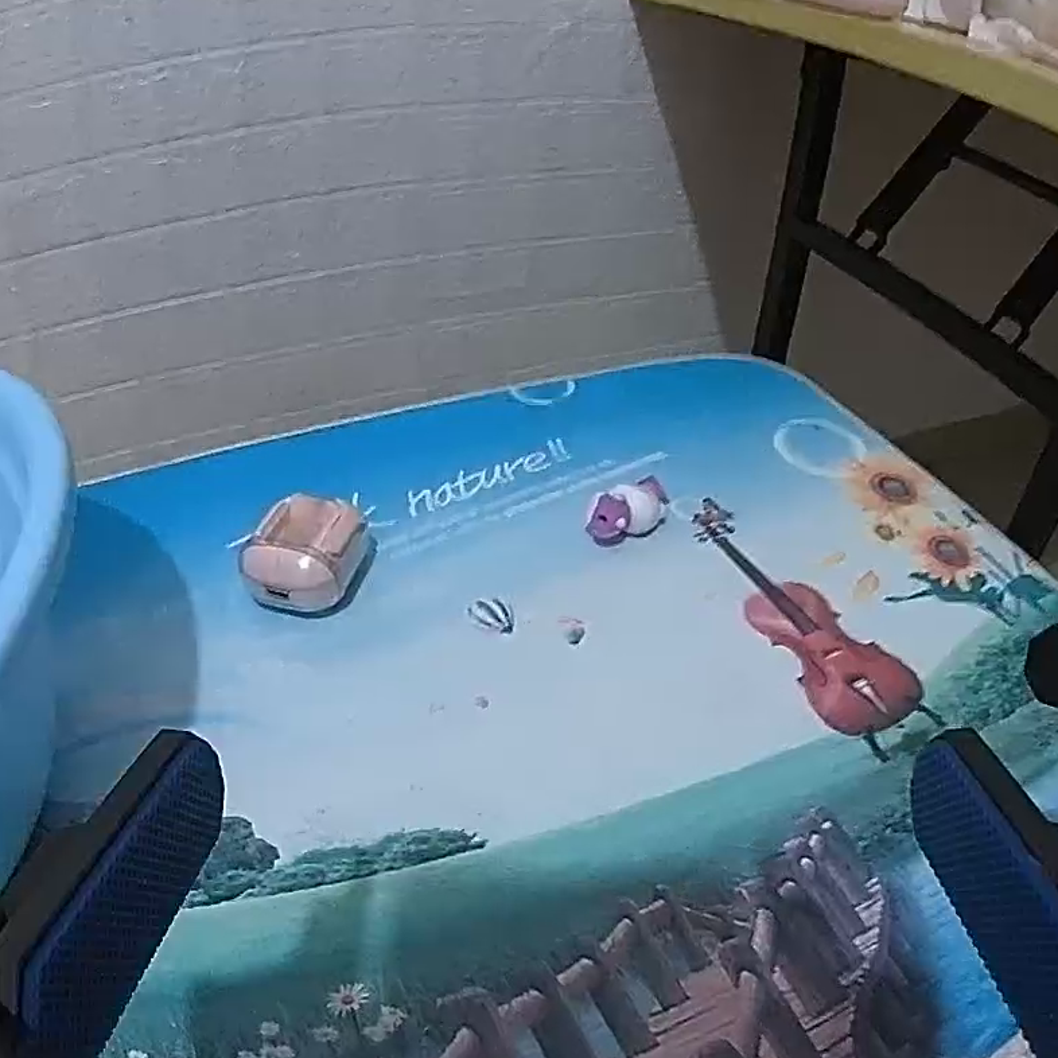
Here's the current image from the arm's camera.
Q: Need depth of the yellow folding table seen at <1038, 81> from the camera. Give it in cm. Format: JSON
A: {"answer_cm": 34.8}
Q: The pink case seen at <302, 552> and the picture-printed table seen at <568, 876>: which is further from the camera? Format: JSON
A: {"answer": "pink case"}
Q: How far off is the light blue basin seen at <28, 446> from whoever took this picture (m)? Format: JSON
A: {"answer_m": 0.201}
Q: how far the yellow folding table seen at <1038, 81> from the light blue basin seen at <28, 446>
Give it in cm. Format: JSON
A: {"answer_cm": 47.8}
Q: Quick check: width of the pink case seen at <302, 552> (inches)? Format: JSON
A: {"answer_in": 1.8}
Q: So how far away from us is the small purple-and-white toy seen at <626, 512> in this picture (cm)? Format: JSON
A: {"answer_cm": 32.1}
